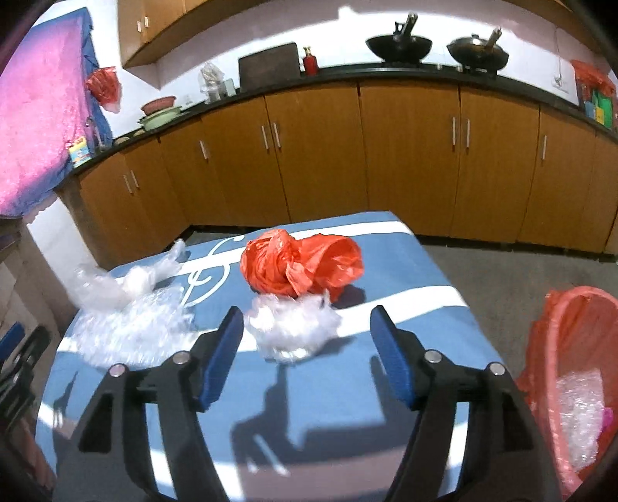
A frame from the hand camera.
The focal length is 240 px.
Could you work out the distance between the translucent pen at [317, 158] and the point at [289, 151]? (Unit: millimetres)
Not in view
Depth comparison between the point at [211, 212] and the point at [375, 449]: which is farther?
point at [211, 212]
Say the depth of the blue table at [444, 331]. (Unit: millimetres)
166
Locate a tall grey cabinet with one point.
Can't see any tall grey cabinet
